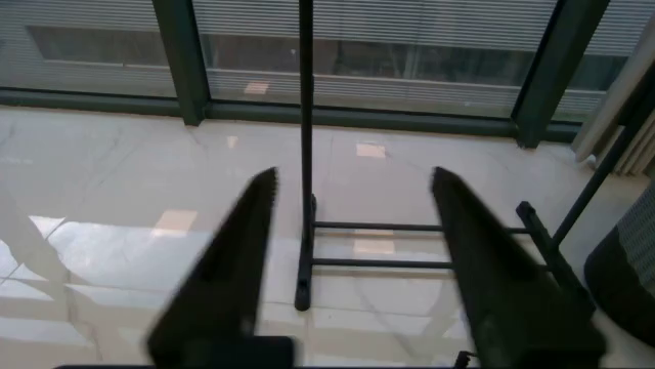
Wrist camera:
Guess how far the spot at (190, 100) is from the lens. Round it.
55 in

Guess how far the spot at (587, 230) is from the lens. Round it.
42 in

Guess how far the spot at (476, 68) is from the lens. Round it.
54 in

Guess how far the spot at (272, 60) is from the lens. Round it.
56 in

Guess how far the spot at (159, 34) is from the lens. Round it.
54 in

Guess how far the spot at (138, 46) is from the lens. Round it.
56 in

